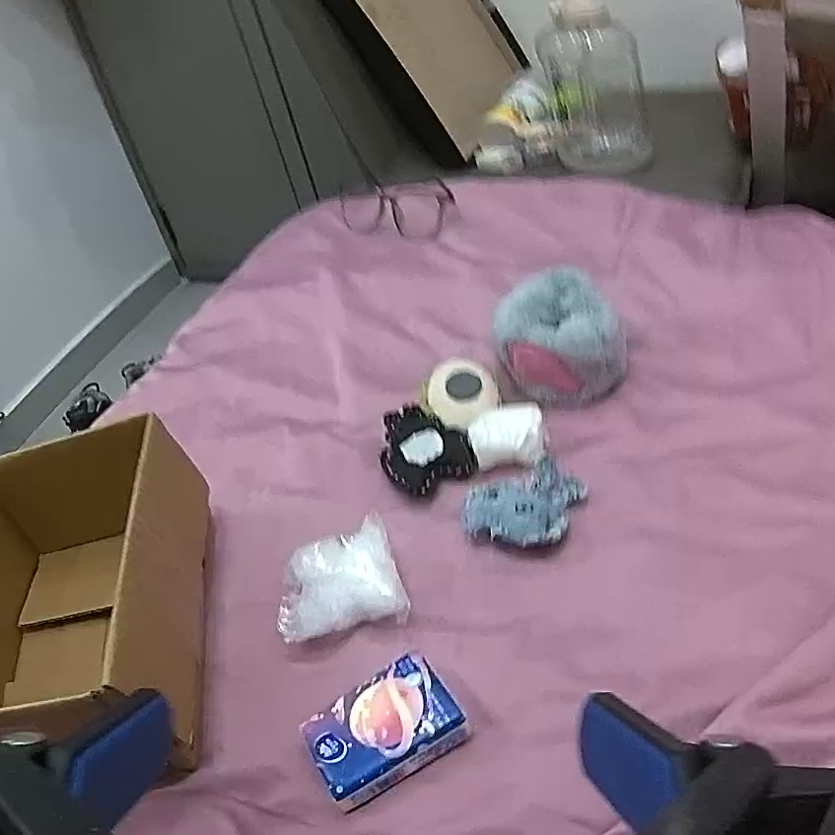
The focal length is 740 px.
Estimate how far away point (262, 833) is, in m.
0.34
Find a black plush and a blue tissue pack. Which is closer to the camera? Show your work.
Black plush: pixel (416, 479), depth ~ 45.0 cm
Blue tissue pack: pixel (400, 719), depth ~ 33.4 cm
Comparison: 33.4 < 45.0
Answer: blue tissue pack
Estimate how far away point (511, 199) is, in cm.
66.3
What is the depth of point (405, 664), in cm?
35.3
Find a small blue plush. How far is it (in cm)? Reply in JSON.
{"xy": [515, 510], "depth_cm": 39.6}
